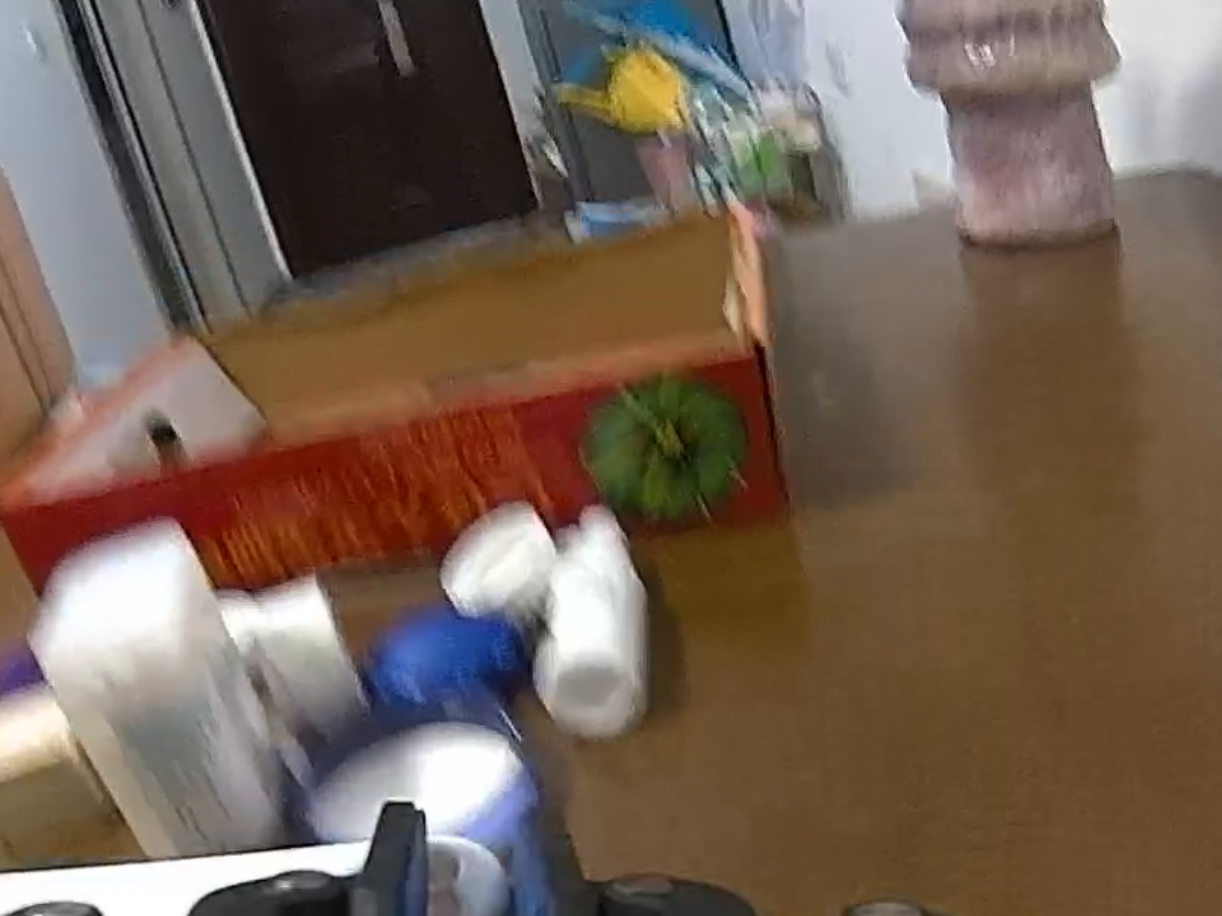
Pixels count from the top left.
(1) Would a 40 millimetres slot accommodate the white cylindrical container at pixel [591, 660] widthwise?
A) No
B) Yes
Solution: B
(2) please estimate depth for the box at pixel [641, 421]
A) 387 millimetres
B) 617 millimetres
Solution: A
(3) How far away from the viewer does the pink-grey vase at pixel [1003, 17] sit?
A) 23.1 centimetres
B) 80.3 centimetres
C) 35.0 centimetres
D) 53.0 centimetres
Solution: D
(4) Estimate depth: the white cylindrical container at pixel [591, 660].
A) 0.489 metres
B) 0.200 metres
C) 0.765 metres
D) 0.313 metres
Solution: D
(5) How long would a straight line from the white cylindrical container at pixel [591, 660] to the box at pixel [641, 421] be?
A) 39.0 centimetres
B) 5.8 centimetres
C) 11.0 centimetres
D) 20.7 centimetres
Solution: C
